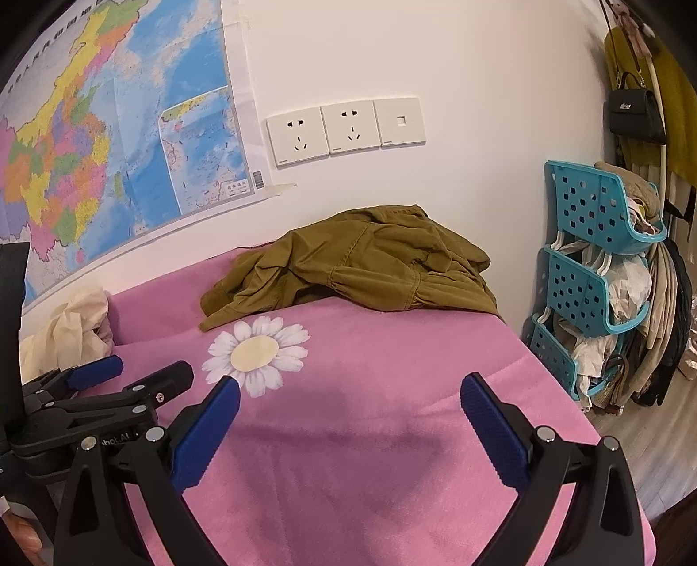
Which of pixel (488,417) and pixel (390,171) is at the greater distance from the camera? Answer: pixel (390,171)
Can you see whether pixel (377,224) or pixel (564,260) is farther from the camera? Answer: pixel (564,260)
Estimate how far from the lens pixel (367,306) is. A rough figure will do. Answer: approx. 330 mm
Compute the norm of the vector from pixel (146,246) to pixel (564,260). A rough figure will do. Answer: approx. 853 mm
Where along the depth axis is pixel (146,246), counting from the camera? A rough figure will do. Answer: approx. 358 mm
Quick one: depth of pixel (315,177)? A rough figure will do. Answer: approx. 371 mm
